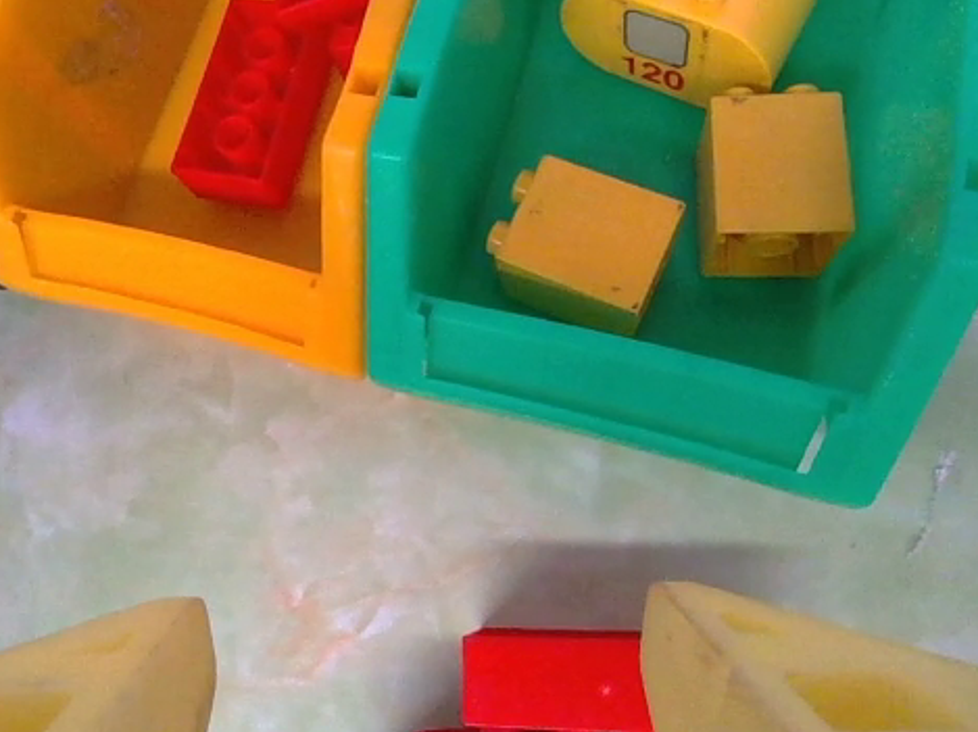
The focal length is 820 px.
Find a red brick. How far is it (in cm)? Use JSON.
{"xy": [551, 672], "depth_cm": 17.9}
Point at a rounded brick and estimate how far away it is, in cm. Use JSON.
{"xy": [687, 7], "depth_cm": 21.1}
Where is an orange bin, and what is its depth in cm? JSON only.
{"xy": [157, 255], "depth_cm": 21.8}
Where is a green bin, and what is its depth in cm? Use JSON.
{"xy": [614, 382], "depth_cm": 18.6}
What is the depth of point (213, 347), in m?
0.256
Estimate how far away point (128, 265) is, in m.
0.223
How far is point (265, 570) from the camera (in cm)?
23.1
